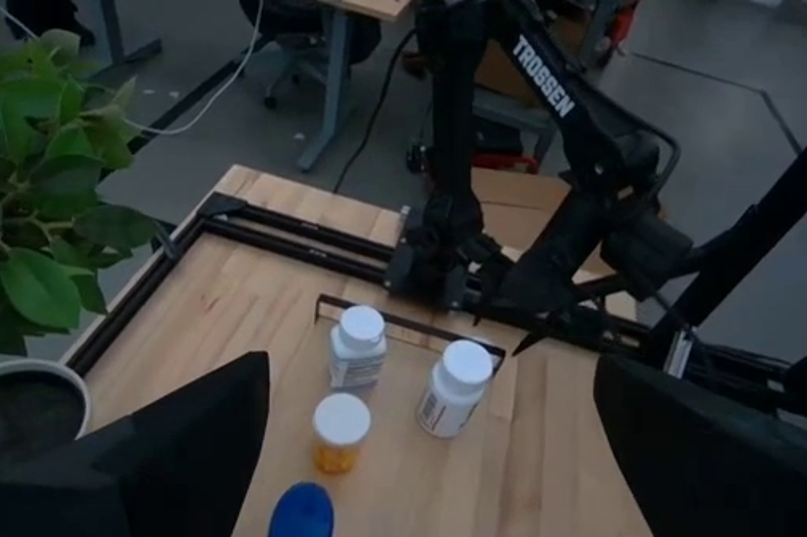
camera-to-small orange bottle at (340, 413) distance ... 41.4 cm.
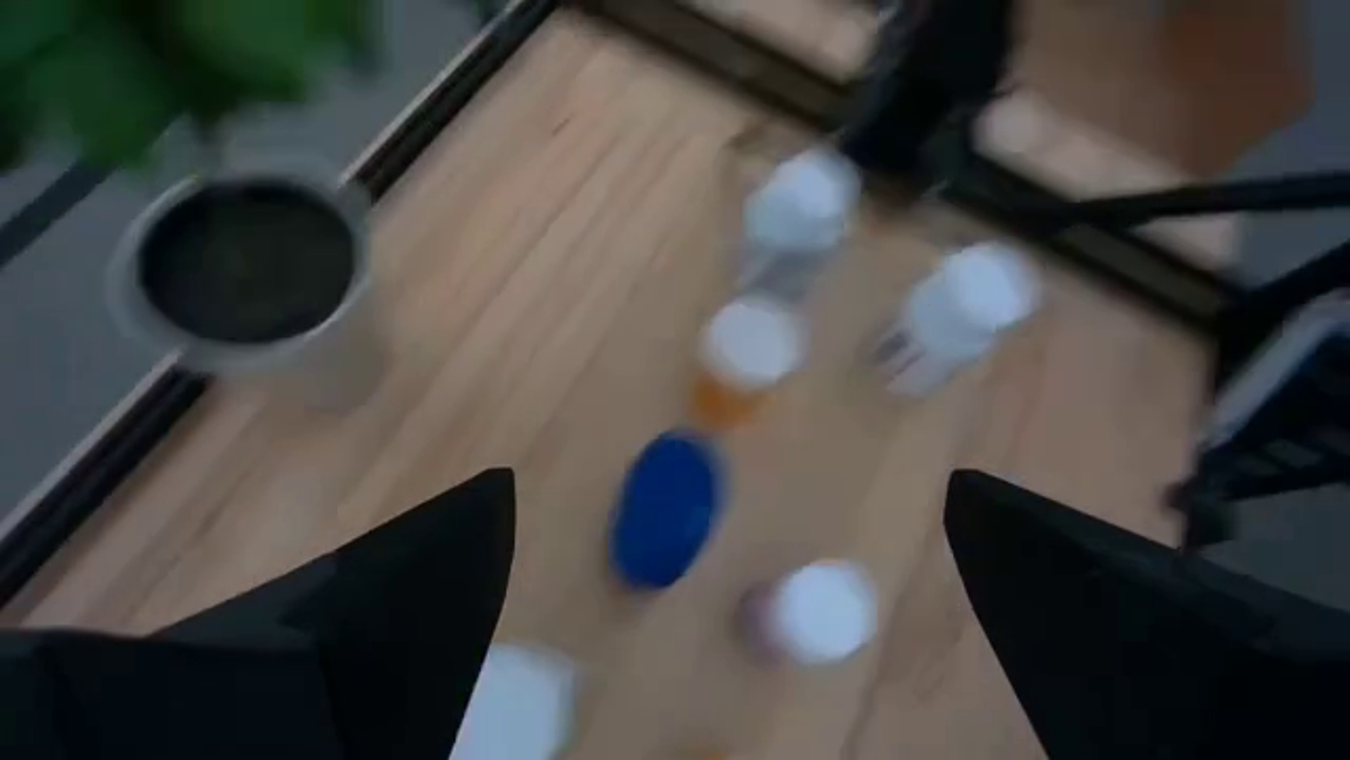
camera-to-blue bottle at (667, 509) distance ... 26.7 cm.
